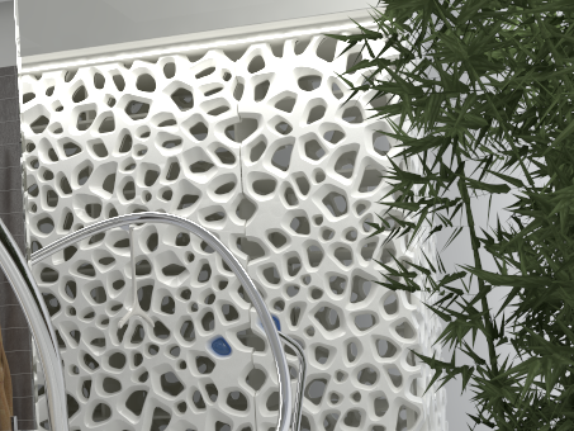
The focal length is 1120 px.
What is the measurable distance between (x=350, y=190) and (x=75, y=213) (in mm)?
1758

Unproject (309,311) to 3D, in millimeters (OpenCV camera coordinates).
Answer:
(134, 566, 6635)

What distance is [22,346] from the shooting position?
4.62m

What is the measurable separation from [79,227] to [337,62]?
195 cm

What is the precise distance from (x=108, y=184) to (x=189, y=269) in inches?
43.8

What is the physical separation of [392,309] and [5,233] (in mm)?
5303

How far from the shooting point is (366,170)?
6.86 meters

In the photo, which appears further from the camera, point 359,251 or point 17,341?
point 359,251

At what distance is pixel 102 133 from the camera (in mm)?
7093

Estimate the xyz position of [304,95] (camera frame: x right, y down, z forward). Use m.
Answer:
(0.10, -0.71, 6.76)

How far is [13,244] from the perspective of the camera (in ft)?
8.55

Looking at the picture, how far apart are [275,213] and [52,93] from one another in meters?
2.07

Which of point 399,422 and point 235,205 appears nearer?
point 235,205

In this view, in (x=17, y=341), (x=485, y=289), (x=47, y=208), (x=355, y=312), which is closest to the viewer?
(x=485, y=289)

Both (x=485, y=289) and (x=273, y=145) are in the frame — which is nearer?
(x=485, y=289)

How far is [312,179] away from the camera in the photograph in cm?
671

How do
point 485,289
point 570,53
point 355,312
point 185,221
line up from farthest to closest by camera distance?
point 355,312 → point 185,221 → point 570,53 → point 485,289

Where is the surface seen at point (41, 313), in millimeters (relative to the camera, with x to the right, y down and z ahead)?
(-623, 248, 2812)

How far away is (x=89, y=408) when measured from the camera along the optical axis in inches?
273

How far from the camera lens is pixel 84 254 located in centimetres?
701

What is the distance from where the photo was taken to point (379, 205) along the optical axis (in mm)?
6583

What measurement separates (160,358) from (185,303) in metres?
0.37

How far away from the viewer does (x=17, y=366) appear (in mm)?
4616
